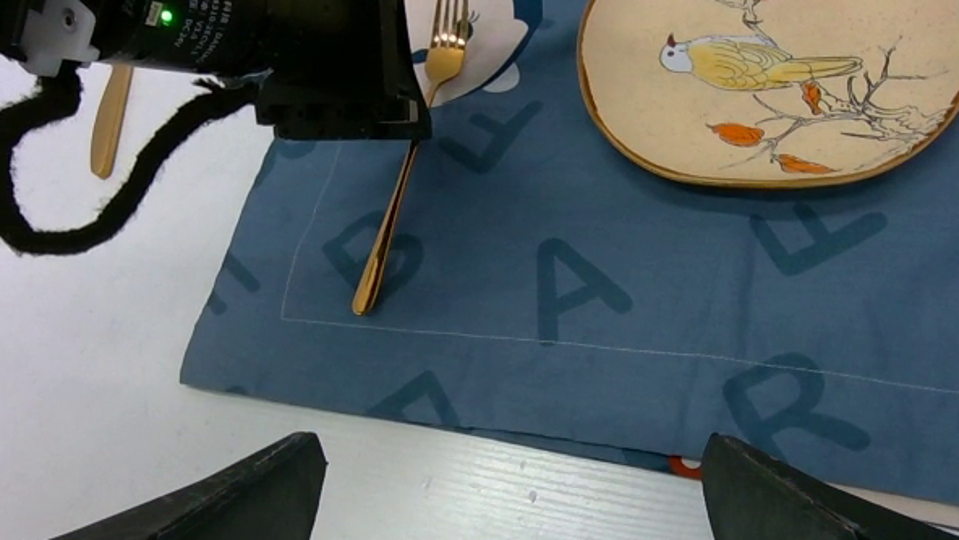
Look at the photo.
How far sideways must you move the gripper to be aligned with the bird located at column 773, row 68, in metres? 0.140 metres right
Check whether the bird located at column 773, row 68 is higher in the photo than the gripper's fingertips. yes
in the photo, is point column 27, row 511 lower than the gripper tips yes
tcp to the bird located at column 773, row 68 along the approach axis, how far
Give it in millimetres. 257 millimetres
